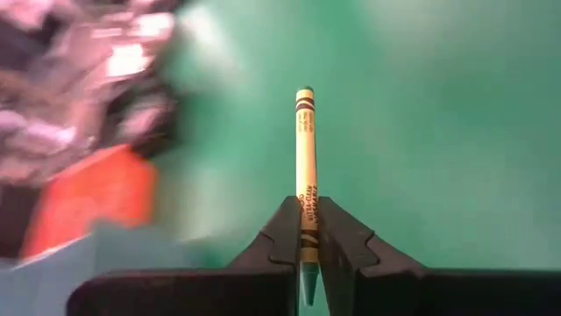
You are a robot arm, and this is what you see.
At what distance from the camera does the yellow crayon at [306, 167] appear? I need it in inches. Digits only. 4.1
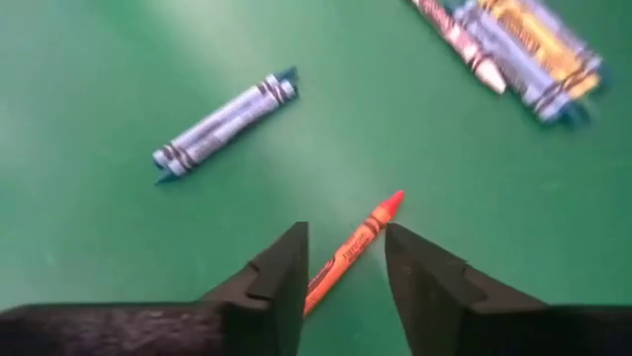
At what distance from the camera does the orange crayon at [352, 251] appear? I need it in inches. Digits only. 5.9
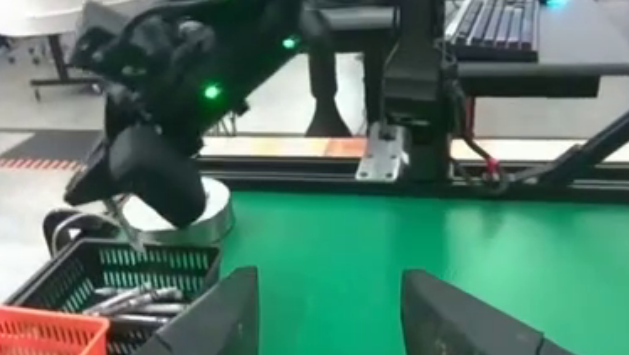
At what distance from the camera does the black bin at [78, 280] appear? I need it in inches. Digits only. 20.1
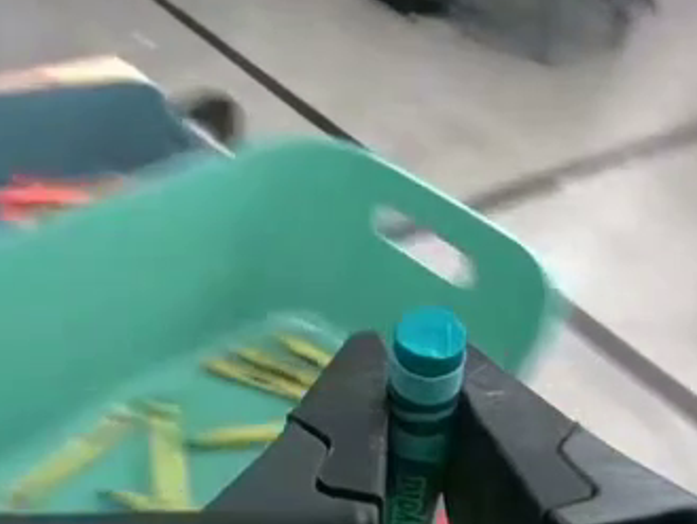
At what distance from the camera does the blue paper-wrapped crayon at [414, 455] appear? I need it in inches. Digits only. 3.5
